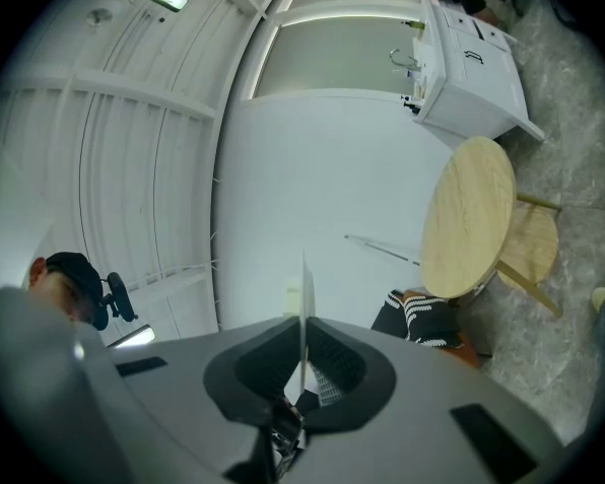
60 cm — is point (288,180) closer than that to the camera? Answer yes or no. No
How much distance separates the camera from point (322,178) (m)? 1.173 m
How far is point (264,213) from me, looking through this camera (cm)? 145.8 cm
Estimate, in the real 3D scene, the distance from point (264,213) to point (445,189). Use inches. 54.1 in
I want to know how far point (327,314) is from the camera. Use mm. 1412 mm
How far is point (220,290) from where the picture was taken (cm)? 203.8 cm
